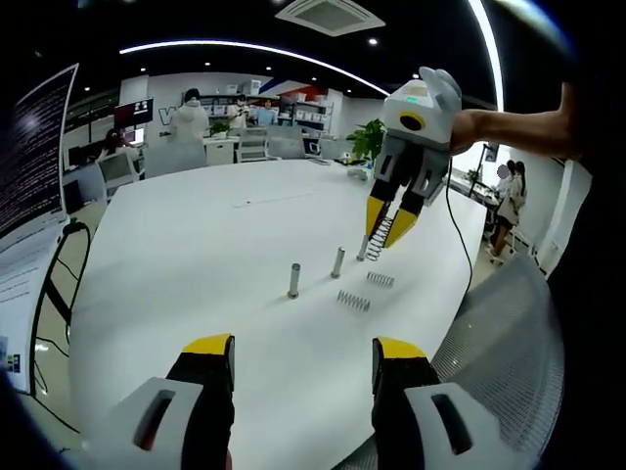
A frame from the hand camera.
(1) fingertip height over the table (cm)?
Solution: The drop is 12.3 centimeters.
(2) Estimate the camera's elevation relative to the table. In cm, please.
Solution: The camera is at 23.4 centimeters.
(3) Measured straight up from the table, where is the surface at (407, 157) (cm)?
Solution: Its height is 22.2 centimeters.
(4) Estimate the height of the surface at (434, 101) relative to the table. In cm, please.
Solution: It's 28.7 centimeters up.
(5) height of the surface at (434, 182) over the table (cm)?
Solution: It's 20.7 centimeters up.
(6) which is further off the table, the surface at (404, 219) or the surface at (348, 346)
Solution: The surface at (404, 219) is higher.
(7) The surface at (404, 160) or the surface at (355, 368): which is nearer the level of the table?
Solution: The surface at (355, 368) is lower.
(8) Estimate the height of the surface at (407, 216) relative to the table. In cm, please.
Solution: It's 16.5 centimeters up.
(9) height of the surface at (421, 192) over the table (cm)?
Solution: Its height is 19.3 centimeters.
